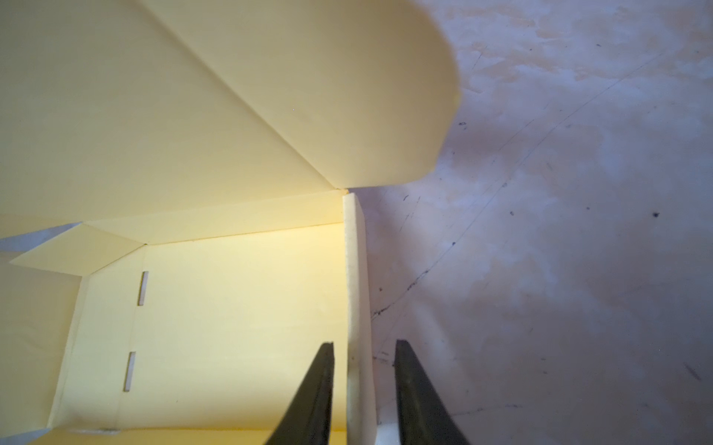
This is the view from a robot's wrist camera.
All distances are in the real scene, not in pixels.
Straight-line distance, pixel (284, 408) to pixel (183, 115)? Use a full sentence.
Pixel (284, 408) and pixel (183, 115) sit about 13.4 cm from each other.

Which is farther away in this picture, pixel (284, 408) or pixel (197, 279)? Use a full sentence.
Of pixel (284, 408) and pixel (197, 279), the one with the larger depth is pixel (197, 279).

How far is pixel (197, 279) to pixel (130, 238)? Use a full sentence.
The distance from pixel (197, 279) to pixel (130, 238) is 4.7 cm.

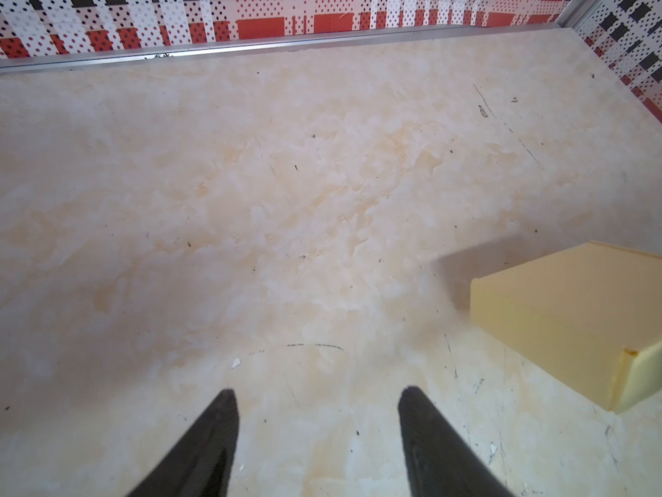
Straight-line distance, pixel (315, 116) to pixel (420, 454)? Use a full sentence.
Pixel (315, 116) and pixel (420, 454) sit about 32.5 cm from each other.

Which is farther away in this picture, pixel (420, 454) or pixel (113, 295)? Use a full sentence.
Of pixel (420, 454) and pixel (113, 295), the one with the larger depth is pixel (113, 295).

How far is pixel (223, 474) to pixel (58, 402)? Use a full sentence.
The distance from pixel (223, 474) to pixel (58, 402) is 18.5 cm.

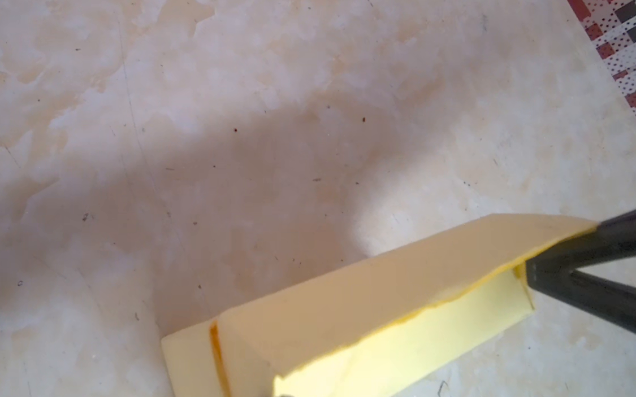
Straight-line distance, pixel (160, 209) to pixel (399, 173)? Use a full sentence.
Pixel (160, 209) and pixel (399, 173) sit about 18.8 cm from each other.

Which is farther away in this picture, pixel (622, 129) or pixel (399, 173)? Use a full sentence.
Of pixel (622, 129) and pixel (399, 173), the one with the larger depth is pixel (622, 129).

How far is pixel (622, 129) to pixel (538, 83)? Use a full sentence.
The distance from pixel (622, 129) to pixel (538, 83) is 15.9 cm.

